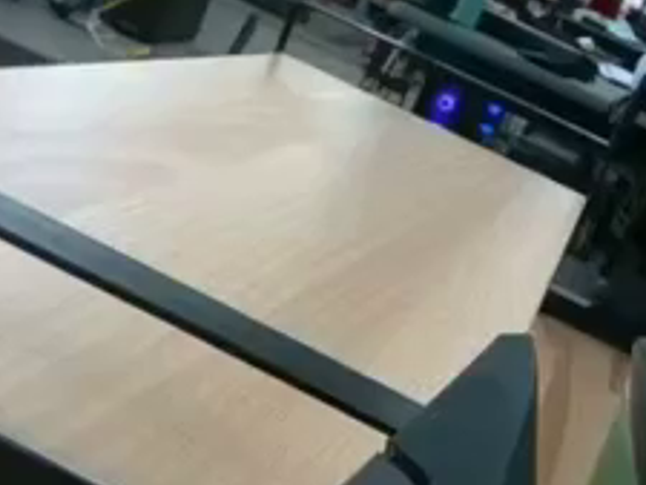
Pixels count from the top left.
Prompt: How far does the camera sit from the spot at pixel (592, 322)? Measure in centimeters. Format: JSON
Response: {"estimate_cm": 78.5}

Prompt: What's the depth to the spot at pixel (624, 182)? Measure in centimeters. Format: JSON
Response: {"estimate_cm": 72.7}

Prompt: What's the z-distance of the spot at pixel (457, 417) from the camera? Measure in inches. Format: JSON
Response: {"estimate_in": 3.2}

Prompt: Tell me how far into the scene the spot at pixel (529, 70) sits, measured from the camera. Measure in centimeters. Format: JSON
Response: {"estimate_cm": 128.3}

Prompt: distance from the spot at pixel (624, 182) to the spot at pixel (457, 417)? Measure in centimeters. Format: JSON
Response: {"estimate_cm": 68.9}

